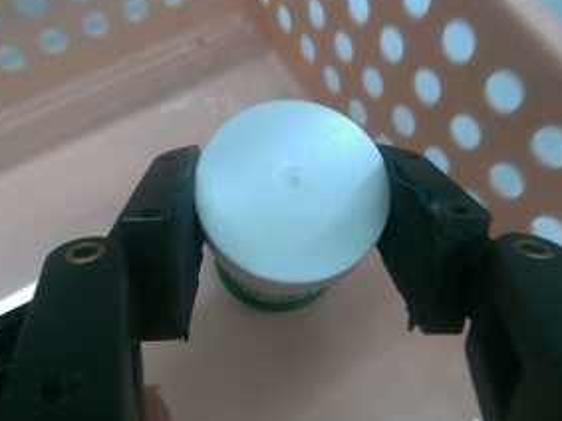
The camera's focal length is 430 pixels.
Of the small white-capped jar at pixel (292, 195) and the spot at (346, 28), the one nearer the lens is the small white-capped jar at pixel (292, 195).
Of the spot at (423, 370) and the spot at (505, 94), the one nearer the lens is the spot at (505, 94).
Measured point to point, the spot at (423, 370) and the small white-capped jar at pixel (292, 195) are 8.8 centimeters apart.
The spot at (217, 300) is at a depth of 13.9 centimeters.
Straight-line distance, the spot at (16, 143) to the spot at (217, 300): 9.1 centimeters.
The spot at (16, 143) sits 14.9 centimeters from the camera.
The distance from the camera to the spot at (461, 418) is 13.3 centimeters.
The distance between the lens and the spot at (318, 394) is 13.2 centimeters.
